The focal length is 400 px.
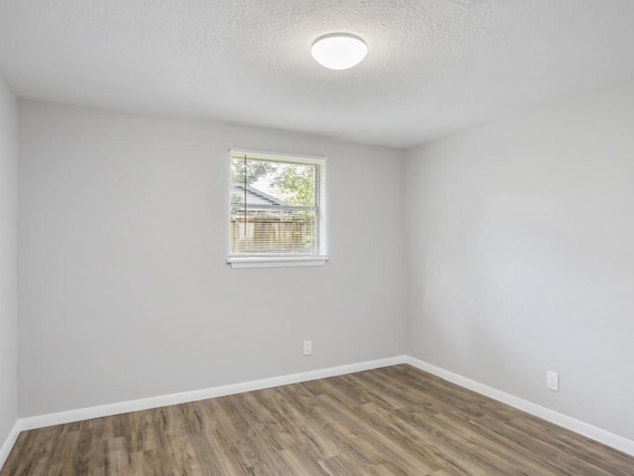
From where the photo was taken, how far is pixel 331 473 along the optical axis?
234 centimetres

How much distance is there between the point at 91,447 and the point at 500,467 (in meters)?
2.58

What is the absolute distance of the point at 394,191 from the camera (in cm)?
448

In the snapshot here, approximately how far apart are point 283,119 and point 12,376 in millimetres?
2735

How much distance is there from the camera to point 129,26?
78.5 inches

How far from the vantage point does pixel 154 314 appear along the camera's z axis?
332 centimetres

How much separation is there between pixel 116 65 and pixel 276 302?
7.49 feet

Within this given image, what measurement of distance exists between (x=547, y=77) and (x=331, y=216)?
2198 millimetres

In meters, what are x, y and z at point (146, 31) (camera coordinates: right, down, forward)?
(-0.85, -1.03, 2.05)

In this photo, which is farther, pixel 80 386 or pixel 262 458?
pixel 80 386

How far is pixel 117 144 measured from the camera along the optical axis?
323 cm

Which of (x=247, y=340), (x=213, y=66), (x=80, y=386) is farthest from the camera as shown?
(x=247, y=340)

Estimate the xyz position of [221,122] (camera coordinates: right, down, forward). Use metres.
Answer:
(-0.84, -1.01, 3.55)

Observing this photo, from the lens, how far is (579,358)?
9.20 ft

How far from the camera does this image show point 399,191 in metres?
4.51

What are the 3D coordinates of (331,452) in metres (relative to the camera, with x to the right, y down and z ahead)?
(0.09, 1.37, 2.59)

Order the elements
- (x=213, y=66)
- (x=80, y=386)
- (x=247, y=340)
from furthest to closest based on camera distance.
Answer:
(x=247, y=340)
(x=80, y=386)
(x=213, y=66)

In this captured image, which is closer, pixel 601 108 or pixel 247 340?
pixel 601 108

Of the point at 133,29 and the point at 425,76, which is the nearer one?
the point at 133,29

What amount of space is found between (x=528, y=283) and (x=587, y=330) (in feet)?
1.74

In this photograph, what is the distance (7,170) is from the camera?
2.69 metres

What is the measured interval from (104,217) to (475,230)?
313 centimetres

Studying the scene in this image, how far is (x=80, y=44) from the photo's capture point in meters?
2.17
